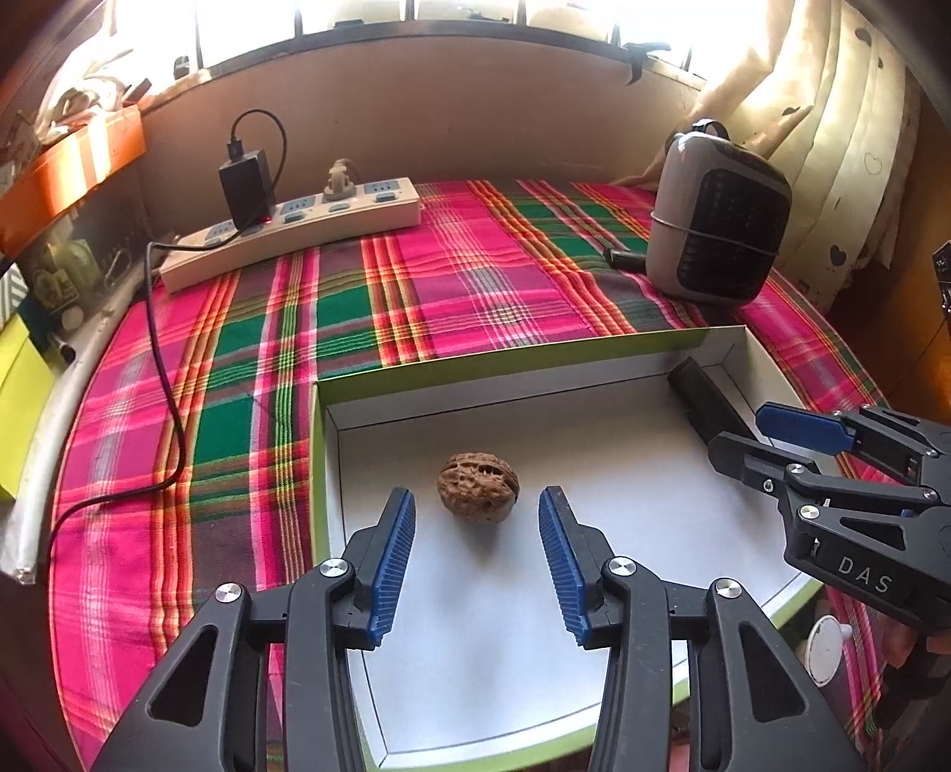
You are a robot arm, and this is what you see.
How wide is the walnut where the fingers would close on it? Side to side, the width of the walnut is about 1.1 inches.
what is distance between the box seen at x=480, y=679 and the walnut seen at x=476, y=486 The actual distance between the box seen at x=480, y=679 and the walnut seen at x=476, y=486 is close to 2.8 inches.
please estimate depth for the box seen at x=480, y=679 The distance from the camera to the box seen at x=480, y=679 is 4.0 inches.
